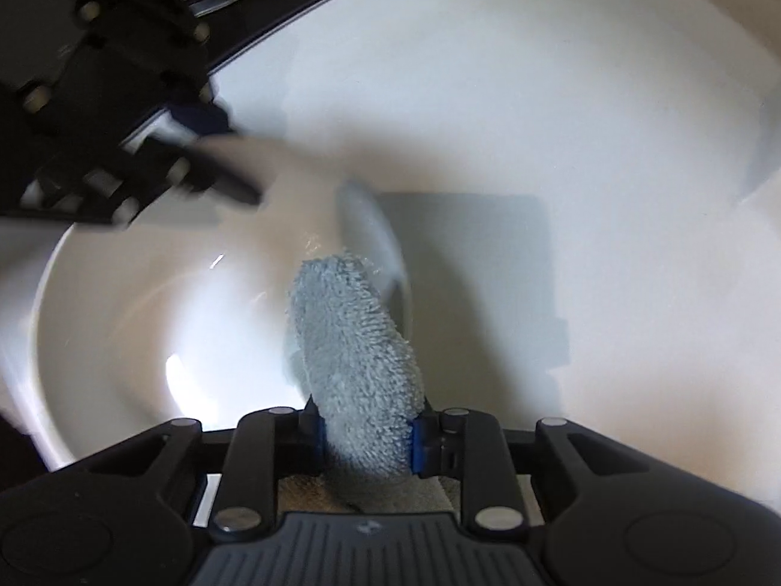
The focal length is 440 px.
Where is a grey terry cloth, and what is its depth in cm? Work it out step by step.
Position in the image: (362, 373)
Edge pixels: (314, 400), (420, 375)
Size in the image = √((420 - 314)² + (400 - 375)²) = 109 px
Real size ≈ 2.8 cm
Distance from the camera = focal length · real size / size in the image = 440 · 2.8 / 109 = 11.3 cm
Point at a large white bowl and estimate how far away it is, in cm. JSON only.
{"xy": [162, 319], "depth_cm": 23.4}
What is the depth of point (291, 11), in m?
0.33
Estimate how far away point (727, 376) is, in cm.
21.3
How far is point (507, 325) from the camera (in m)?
0.24
